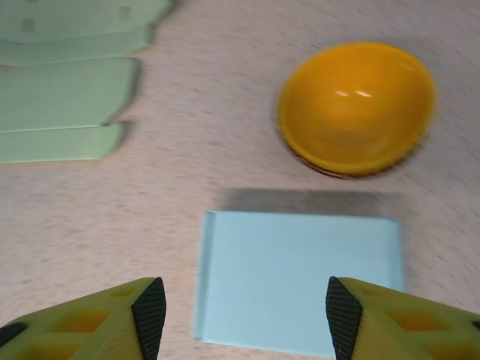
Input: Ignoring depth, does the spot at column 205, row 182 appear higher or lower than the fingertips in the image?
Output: In the image, the spot at column 205, row 182 appears higher than the fingertips.
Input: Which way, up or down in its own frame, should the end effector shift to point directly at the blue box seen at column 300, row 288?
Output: Move the gripper down.
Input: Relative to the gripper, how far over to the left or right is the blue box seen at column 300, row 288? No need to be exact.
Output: I'd say 0.04 metres to the right.
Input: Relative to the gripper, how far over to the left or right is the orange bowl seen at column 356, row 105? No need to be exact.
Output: I'd say 0.10 metres to the right.
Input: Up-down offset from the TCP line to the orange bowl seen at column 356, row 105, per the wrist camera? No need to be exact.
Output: Roughly 0.02 metres up.
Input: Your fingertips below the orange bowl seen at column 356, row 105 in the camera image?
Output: Yes.
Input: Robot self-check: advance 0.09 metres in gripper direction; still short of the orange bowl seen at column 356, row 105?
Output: Yes
